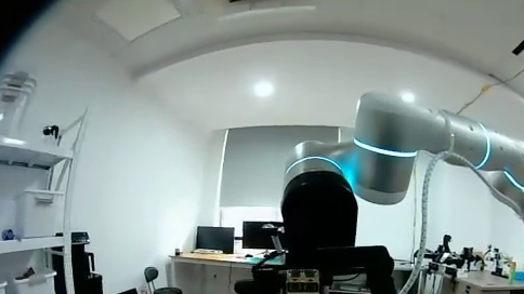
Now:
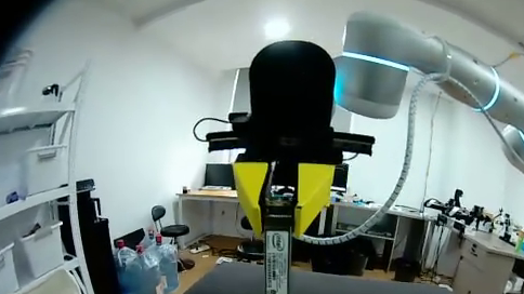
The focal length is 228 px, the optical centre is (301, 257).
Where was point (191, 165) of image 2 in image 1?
[183, 227]
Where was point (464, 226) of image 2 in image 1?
[456, 270]
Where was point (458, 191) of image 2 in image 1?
[446, 237]
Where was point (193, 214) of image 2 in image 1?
[185, 277]
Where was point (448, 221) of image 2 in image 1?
[440, 267]
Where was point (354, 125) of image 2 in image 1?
hidden
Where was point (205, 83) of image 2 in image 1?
[196, 144]
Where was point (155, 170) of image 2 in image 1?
[148, 230]
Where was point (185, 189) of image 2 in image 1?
[178, 251]
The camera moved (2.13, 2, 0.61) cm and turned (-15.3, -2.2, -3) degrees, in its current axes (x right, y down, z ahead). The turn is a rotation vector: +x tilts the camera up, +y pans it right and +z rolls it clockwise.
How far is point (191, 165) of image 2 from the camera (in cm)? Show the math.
Match in image 1: (183, 227)
Lens distortion: too large to triangulate
Depth ~ 253.6 cm
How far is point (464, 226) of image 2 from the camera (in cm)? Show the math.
Match in image 1: (456, 270)
Lens distortion: too large to triangulate
Depth ~ 164.8 cm
